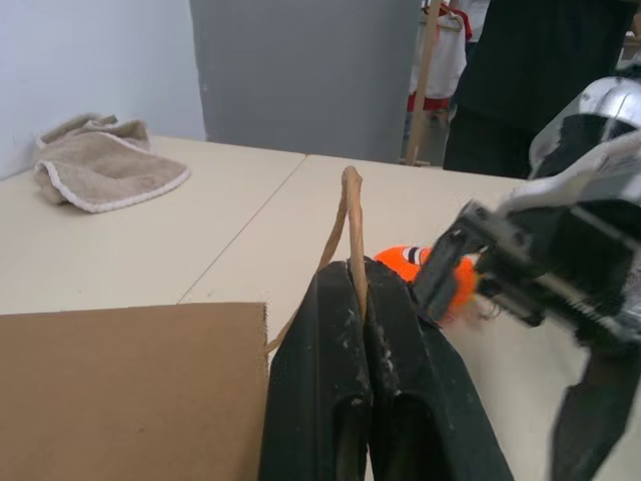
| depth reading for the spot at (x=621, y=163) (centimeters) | 12.8 |
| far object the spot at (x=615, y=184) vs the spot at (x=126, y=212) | spot at (x=126, y=212) |
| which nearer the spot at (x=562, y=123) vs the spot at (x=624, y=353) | spot at (x=624, y=353) |
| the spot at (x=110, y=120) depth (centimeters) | 64.3 |
